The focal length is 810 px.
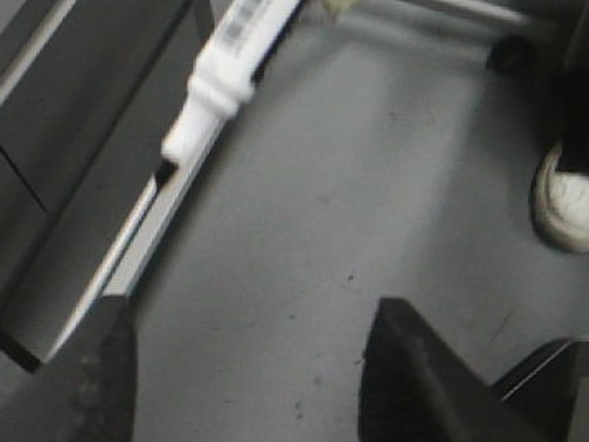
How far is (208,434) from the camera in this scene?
104.2 cm

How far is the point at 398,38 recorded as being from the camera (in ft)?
4.200

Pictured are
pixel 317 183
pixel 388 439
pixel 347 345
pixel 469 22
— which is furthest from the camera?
pixel 469 22

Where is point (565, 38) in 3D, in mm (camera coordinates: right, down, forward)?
(418, -282, 1262)

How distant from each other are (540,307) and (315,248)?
29.9 centimetres

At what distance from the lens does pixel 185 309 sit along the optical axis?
1108 mm

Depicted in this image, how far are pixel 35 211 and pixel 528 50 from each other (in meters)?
0.760

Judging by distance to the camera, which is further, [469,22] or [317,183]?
[469,22]

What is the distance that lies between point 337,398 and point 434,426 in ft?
3.241

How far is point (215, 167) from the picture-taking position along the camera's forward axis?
1196 mm

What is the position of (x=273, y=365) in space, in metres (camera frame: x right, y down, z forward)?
(-0.028, 0.183, 1.074)

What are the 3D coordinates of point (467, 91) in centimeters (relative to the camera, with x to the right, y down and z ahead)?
(26.3, -19.7, 123.6)

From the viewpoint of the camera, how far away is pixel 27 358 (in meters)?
0.579

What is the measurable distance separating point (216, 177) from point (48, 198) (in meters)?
0.256

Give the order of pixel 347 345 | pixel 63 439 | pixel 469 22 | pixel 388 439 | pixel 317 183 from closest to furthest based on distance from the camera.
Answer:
pixel 63 439 → pixel 388 439 → pixel 347 345 → pixel 317 183 → pixel 469 22

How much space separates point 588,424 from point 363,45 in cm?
67.1

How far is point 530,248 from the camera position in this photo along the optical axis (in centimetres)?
112.9

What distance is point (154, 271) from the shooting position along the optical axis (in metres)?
1.131

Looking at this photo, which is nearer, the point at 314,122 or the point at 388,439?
the point at 388,439

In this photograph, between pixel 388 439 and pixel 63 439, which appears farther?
pixel 388 439

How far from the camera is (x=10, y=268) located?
3.315 ft

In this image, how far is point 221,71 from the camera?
6.82 inches
